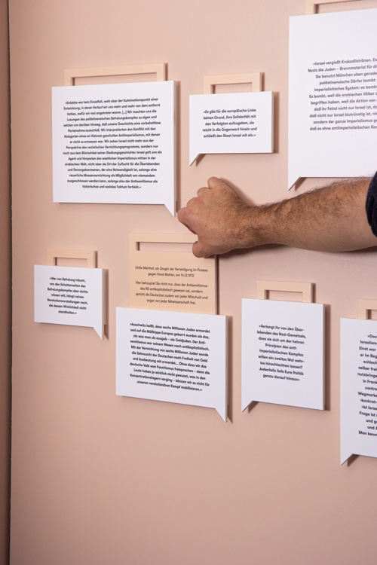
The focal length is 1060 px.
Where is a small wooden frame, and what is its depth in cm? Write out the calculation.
Location: (115, 71)
Edge pixels: (64, 75), (165, 68)
Size in pixels = √((165 − 64)² + (75 − 68)²) = 101 px
Real size ≈ 13.8 cm
Depth = focal length × real size / size in pixels = 1060 × 13.8 / 101 = 144.8 cm
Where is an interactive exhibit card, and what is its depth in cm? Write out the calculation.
Location: (114, 144)
Edge pixels: (52, 121), (174, 163)
Size in pixels = √((174 − 52)² + (163 − 121)²) = 129 px
Real size ≈ 17.8 cm
Depth = focal length × real size / size in pixels = 1060 × 17.8 / 129 = 146.3 cm
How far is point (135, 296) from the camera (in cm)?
147.4
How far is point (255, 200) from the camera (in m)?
1.39
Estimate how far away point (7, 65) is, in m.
1.54
